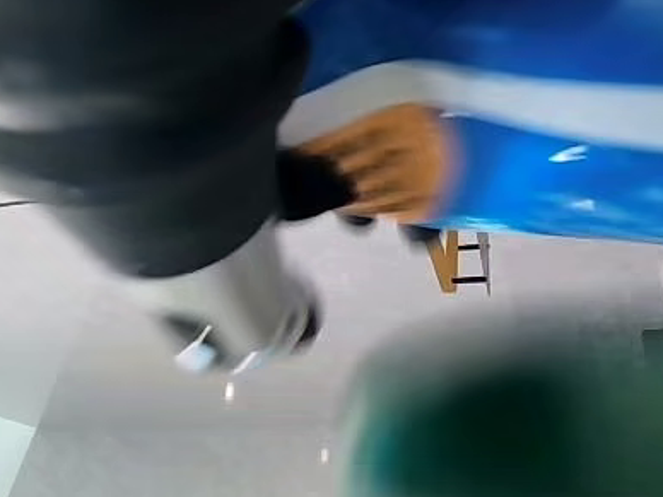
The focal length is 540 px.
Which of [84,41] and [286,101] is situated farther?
[286,101]

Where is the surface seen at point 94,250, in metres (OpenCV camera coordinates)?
(-0.054, 0.000, 0.132)

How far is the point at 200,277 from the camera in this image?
0.480 ft

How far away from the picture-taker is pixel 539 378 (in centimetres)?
20.7

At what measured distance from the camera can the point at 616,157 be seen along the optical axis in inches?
4.77

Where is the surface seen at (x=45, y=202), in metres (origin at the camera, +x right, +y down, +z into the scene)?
(-0.055, -0.009, 0.110)

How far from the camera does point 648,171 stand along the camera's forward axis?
0.384 ft

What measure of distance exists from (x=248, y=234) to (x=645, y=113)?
0.098 meters

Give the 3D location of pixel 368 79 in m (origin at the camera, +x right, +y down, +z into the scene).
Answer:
(0.010, -0.043, 0.135)

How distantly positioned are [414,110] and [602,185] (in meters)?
0.051

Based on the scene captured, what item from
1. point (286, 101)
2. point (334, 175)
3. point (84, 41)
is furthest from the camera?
point (334, 175)

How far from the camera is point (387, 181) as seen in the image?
15.1 centimetres

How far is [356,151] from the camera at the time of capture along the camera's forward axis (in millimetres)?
149

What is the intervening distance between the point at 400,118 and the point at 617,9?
5.6cm

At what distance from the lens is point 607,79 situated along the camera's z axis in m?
0.116

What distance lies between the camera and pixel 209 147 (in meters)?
0.102

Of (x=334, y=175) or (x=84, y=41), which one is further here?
(x=334, y=175)

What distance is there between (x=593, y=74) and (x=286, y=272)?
11.0 centimetres

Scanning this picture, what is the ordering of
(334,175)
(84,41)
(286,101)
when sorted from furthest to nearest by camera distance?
(334,175) → (286,101) → (84,41)

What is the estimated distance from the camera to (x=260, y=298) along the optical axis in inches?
6.65

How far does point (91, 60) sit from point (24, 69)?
0.014 m
